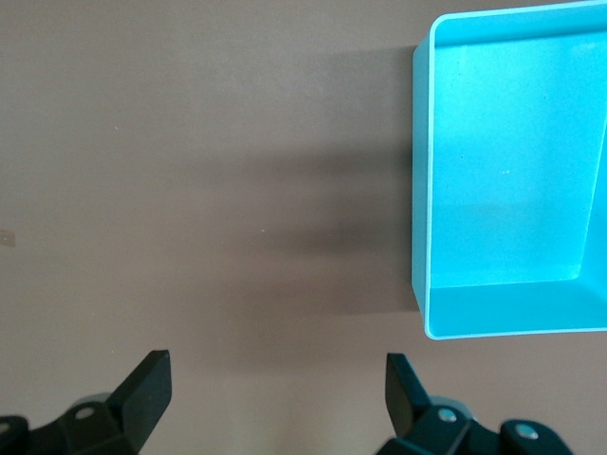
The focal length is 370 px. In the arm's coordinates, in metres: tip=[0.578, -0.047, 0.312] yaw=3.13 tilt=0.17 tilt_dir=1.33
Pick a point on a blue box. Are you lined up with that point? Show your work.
Blue box: at (510, 81)
Spot straight below the gripper: (304, 207)
Gap right in the image ≈ 0.235 m
Gap up in the image ≈ 0.147 m
Image right, in the arm's axes = (cos(yaw), sin(yaw)) = (cos(3.13), sin(3.13)) = (-1.000, 0.012)
Image up, in the arm's axes = (-sin(yaw), cos(yaw)) = (-0.012, -1.000)
Move = gap right × image right + gap up × image up = 0.235 × (-1.000, 0.012) + 0.147 × (-0.012, -1.000) = (-0.237, -0.144) m
Goal = tip + move = (0.578, -0.047) + (-0.237, -0.144) = (0.341, -0.191) m
Length of the move = √((-0.237)² + (-0.144)²) = 0.277 m
Lined up (within 0.02 m)? 0.277 ≥ 0.02, so no
